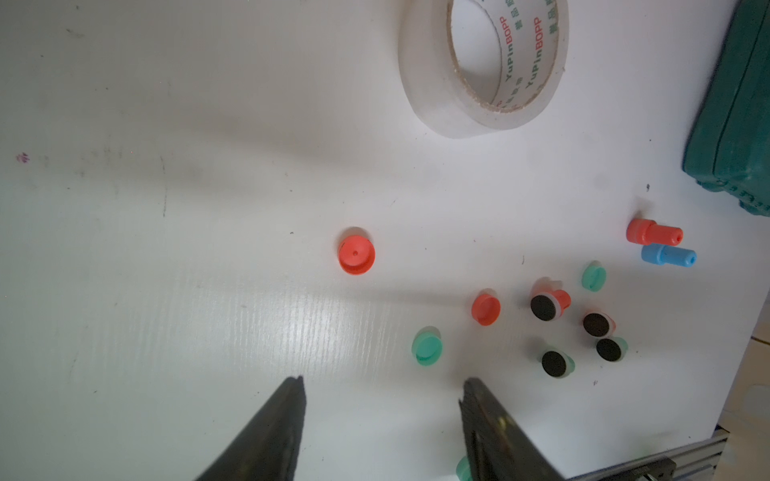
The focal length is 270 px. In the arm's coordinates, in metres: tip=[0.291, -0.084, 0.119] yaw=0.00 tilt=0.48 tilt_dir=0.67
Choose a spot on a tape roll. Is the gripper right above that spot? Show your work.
Tape roll: at (483, 66)
Where the gripper would land: (328, 289)
Offset right in the image ≈ 0.120 m
Offset up in the image ≈ 0.150 m
Image right, in the arm's axes = (cos(yaw), sin(yaw)) = (cos(0.00), sin(0.00)) = (1.000, 0.000)
Image up, in the arm's axes = (-sin(yaw), cos(yaw)) = (0.000, 1.000)
Move = offset right * image right + offset up * image up = 0.120 * (1.000, 0.000) + 0.150 * (0.000, 1.000) = (0.120, 0.150) m
Target = tip + move = (0.291, -0.084) + (0.120, 0.150) = (0.411, 0.066) m
Length of the move = sqrt(0.120^2 + 0.150^2) = 0.192 m
Lined up (within 0.02 m)? 0.192 >= 0.02, so no
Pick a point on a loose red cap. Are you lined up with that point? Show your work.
Loose red cap: at (356, 255)
Where the gripper would land: (328, 289)
Offset right in the image ≈ 0.020 m
Offset up in the image ≈ 0.023 m
Image right, in the arm's axes = (cos(yaw), sin(yaw)) = (cos(0.00), sin(0.00)) = (1.000, 0.000)
Image up, in the arm's axes = (-sin(yaw), cos(yaw)) = (0.000, 1.000)
Move = offset right * image right + offset up * image up = 0.020 * (1.000, 0.000) + 0.023 * (0.000, 1.000) = (0.020, 0.023) m
Target = tip + move = (0.291, -0.084) + (0.020, 0.023) = (0.311, -0.061) m
Length of the move = sqrt(0.020^2 + 0.023^2) = 0.030 m
Lined up (within 0.02 m)? 0.030 >= 0.02, so no
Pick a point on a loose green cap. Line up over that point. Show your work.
Loose green cap: at (427, 346)
Where the gripper would land: (328, 289)
Offset right in the image ≈ 0.082 m
Offset up in the image ≈ -0.058 m
Image right, in the arm's axes = (cos(yaw), sin(yaw)) = (cos(0.00), sin(0.00)) = (1.000, 0.000)
Image up, in the arm's axes = (-sin(yaw), cos(yaw)) = (0.000, 1.000)
Move = offset right * image right + offset up * image up = 0.082 * (1.000, 0.000) + (-0.058) * (0.000, 1.000) = (0.082, -0.058) m
Target = tip + move = (0.291, -0.084) + (0.082, -0.058) = (0.373, -0.142) m
Length of the move = sqrt(0.082^2 + (-0.058)^2) = 0.100 m
Lined up before the move (within 0.02 m)? 0.100 >= 0.02, so no
